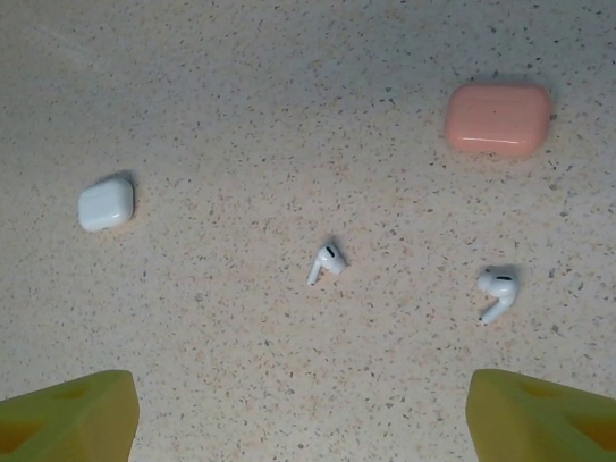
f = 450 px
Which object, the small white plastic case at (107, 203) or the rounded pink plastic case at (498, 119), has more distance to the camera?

I think the small white plastic case.

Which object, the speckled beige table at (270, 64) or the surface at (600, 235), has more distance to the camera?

I think the speckled beige table at (270, 64).

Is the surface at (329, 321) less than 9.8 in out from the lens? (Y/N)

N.

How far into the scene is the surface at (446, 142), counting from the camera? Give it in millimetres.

Its depth is about 303 mm.

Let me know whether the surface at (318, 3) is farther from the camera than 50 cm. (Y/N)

N.

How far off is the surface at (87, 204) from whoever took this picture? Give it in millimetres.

I'd estimate 404 mm.

